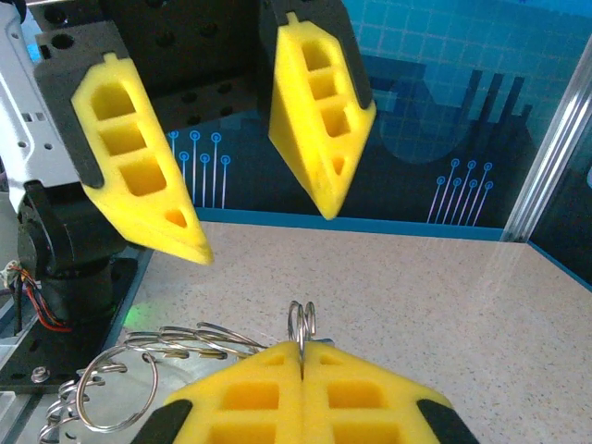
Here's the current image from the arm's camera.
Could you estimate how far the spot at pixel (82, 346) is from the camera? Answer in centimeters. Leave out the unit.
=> 34.6
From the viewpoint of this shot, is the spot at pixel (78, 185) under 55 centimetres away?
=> Yes
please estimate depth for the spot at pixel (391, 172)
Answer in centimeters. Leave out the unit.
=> 70.6
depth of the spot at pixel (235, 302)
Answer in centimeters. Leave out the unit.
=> 44.8
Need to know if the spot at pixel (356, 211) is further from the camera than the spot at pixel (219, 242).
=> Yes
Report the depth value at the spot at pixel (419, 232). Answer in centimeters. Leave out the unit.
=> 73.7
